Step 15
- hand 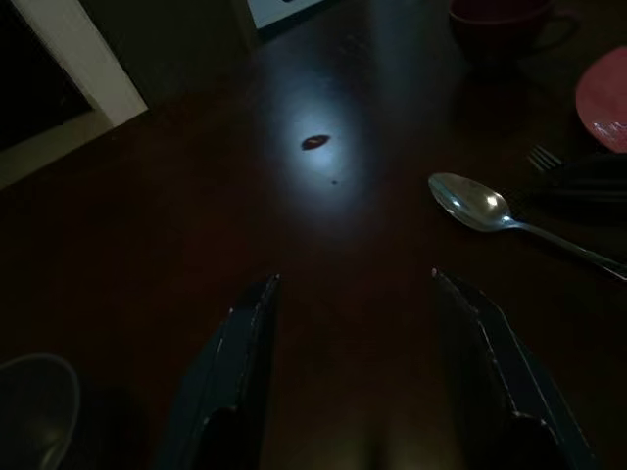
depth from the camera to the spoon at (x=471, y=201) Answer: approx. 0.297 meters
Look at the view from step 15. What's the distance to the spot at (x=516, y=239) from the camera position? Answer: approx. 0.275 meters
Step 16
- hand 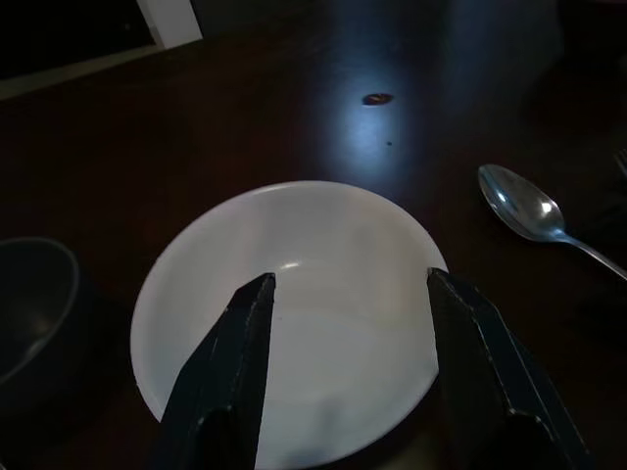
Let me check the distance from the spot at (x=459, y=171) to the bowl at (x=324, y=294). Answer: approx. 0.147 meters
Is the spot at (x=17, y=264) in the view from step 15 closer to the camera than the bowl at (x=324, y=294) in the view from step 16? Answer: no
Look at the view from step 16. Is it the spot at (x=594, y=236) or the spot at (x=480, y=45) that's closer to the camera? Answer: the spot at (x=594, y=236)
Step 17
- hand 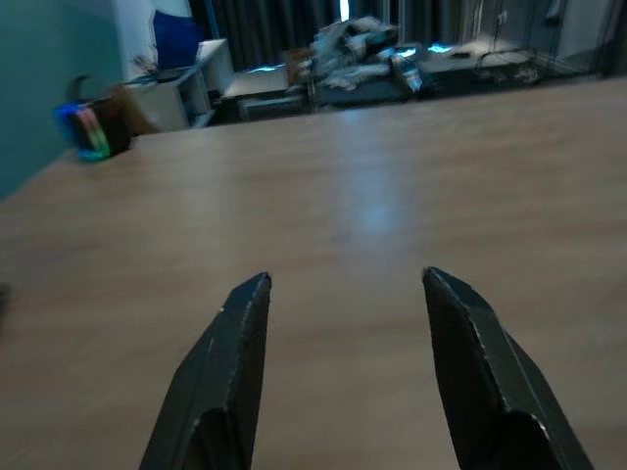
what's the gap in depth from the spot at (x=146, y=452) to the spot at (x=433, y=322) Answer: approx. 0.037 meters
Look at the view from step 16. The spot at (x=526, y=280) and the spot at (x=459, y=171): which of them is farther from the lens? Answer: the spot at (x=459, y=171)
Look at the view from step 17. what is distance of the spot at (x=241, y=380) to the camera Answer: approx. 0.073 meters
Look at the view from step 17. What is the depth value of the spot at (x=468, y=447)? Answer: approx. 0.076 meters
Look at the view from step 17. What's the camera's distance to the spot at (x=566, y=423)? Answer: approx. 0.067 meters
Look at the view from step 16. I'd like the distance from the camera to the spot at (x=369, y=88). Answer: approx. 0.409 meters
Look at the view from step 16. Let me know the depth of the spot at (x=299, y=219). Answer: approx. 0.249 meters
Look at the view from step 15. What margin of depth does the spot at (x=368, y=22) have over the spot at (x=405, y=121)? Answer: approx. 0.177 meters
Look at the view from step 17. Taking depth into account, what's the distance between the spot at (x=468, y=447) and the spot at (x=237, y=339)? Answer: approx. 0.048 meters
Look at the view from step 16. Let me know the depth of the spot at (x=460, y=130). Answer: approx. 0.341 meters
